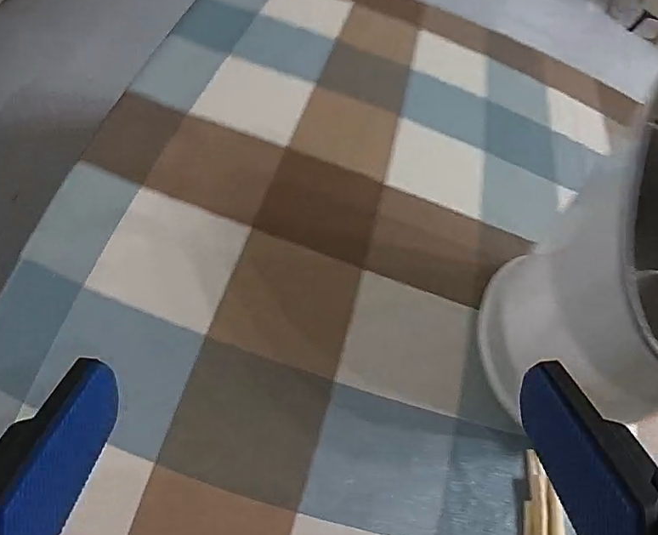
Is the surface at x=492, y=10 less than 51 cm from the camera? no
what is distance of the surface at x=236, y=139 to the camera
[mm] 294 mm
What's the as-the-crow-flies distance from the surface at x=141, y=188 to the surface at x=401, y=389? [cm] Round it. 17 cm
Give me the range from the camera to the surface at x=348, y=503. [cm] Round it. 21 cm
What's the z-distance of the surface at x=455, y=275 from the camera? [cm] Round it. 29 cm
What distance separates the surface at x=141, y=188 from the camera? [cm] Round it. 26 cm
